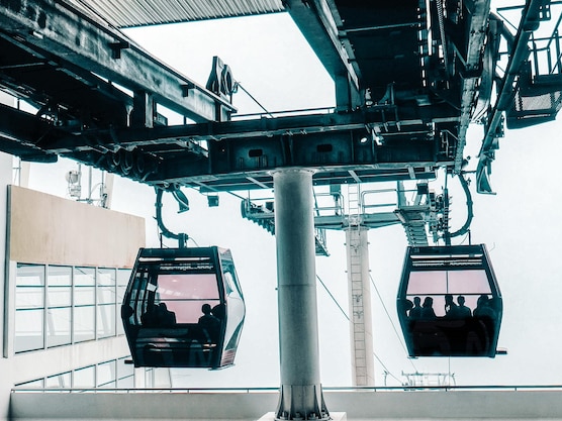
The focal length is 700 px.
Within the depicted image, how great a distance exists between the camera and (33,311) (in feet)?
56.5

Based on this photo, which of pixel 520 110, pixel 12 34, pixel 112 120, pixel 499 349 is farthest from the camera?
pixel 499 349

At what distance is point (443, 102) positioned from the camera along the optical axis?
7515 millimetres

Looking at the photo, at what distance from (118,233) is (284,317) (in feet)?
40.3

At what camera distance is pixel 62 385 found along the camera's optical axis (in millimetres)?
18067

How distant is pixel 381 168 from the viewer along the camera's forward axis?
1001 cm

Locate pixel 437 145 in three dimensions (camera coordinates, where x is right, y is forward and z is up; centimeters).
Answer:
(214, 955, 88)

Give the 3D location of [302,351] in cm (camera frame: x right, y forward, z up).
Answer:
(33, 1047, -213)

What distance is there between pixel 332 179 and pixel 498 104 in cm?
588

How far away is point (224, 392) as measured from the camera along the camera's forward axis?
1318 centimetres

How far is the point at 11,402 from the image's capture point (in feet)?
49.9

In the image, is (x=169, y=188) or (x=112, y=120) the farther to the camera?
(x=169, y=188)

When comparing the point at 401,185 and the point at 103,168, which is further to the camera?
the point at 401,185

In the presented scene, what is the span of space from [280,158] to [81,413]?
720 centimetres

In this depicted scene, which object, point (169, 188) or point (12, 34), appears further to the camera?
point (169, 188)

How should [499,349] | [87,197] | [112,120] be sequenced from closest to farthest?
[112,120], [499,349], [87,197]

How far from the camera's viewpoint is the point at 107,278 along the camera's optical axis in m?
21.0

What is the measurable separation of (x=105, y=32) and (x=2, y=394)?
1180cm

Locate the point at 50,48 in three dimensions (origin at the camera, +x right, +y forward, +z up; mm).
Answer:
(-1757, 5257, 1230)

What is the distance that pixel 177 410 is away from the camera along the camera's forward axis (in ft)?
43.7

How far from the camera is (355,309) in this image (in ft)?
85.4

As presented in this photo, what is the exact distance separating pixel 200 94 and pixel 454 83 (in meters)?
2.86

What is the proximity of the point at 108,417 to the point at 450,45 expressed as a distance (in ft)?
33.6
